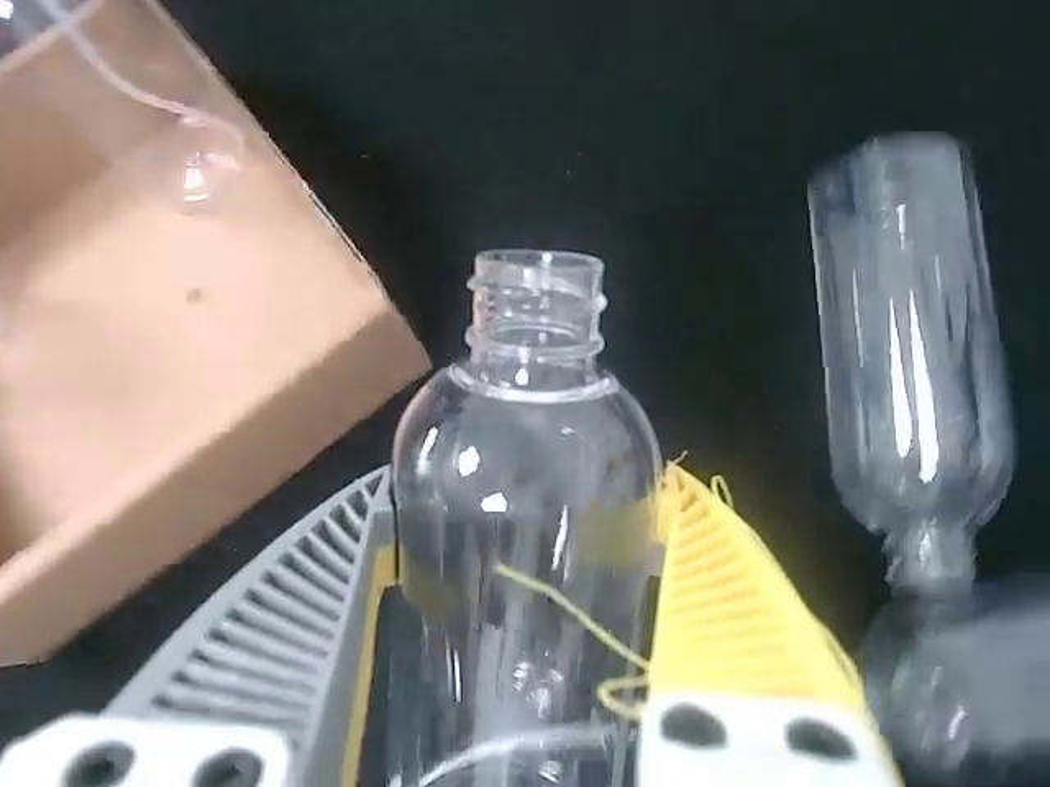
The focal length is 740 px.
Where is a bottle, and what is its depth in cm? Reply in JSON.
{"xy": [527, 454], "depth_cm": 10.9}
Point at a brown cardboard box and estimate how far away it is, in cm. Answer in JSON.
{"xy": [187, 351], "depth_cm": 34.8}
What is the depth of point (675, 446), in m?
0.272
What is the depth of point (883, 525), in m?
0.188
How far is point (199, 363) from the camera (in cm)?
34.4
